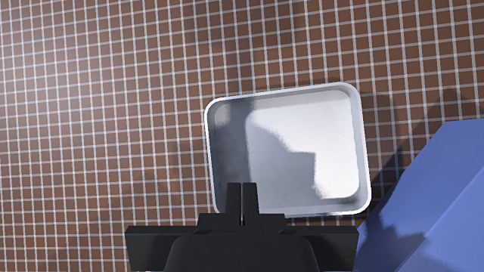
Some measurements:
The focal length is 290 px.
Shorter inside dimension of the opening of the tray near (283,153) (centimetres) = 8.3 cm
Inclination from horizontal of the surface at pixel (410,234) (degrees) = 90 deg
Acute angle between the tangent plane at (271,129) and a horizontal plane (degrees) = 0 deg
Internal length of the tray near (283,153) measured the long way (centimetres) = 10.3 cm
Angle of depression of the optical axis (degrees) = 80 deg
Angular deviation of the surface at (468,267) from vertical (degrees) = 90 deg
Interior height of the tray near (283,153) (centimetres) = 2.1 cm
